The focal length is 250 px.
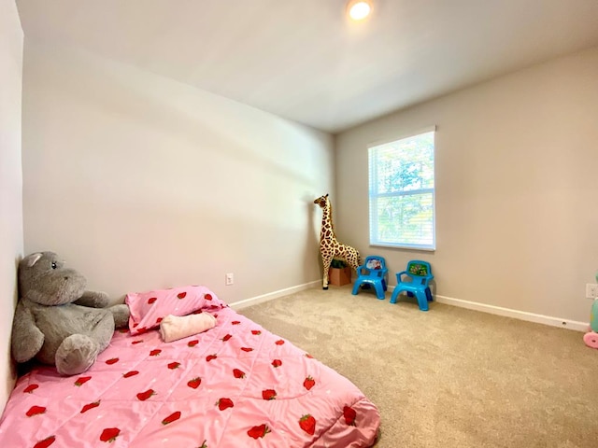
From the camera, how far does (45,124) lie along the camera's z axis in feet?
5.71

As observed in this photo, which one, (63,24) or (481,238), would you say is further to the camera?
(481,238)

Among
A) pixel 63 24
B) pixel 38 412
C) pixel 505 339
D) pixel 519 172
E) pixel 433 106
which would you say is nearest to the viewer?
pixel 38 412

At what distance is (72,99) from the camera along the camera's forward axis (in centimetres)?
184

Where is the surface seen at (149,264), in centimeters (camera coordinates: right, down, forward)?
(-129, 35, 216)

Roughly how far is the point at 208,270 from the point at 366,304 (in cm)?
177

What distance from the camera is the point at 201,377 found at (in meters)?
1.23

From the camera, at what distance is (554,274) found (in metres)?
2.20

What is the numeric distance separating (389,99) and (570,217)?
1987mm

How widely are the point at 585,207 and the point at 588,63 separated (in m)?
1.16

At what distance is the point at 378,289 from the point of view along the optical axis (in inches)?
119

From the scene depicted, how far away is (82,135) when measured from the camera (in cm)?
188

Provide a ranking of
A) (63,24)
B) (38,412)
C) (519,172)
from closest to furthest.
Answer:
(38,412) < (63,24) < (519,172)

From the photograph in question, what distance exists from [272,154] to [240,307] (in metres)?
1.83

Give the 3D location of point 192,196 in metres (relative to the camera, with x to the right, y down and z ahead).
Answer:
(-1.03, -0.27, 2.41)

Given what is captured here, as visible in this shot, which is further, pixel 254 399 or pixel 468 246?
pixel 468 246

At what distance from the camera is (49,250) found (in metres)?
1.74

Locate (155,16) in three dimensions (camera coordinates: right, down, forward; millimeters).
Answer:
(-928, -1345, 1615)

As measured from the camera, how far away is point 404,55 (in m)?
2.04

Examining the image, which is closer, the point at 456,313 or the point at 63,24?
the point at 63,24

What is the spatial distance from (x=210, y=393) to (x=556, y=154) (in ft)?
10.3

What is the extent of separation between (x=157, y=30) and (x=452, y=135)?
288 cm

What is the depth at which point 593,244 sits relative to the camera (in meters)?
2.04
